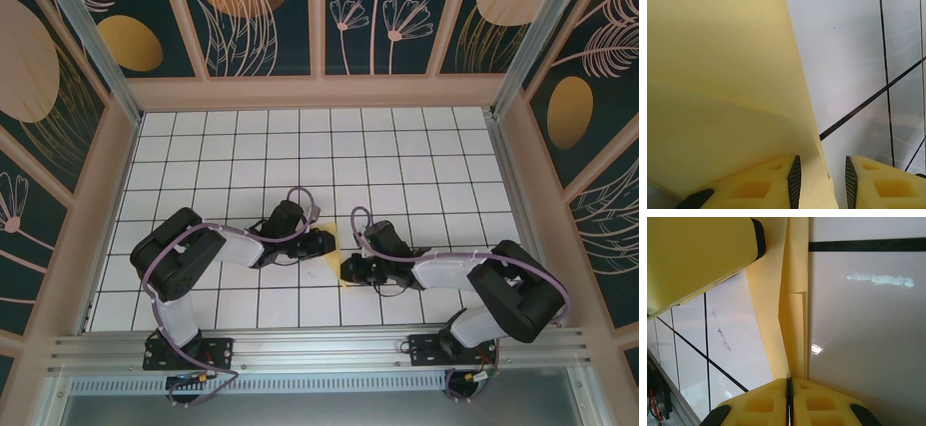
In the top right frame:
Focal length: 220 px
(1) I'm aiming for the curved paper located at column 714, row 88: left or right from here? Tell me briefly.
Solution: Hmm, left.
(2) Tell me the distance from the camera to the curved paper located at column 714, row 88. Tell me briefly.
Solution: It's about 7.3 centimeters away.
